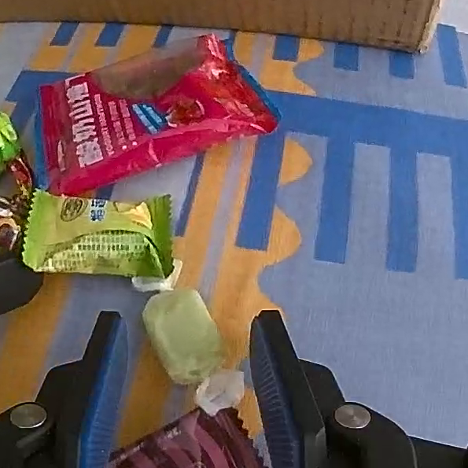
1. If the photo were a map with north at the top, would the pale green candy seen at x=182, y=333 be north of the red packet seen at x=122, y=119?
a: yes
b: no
b
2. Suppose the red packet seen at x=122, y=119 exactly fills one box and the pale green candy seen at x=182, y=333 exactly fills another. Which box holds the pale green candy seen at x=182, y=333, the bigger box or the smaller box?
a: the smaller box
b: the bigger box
a
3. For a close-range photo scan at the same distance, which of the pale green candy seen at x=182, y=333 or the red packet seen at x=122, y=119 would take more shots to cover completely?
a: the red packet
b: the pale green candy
a
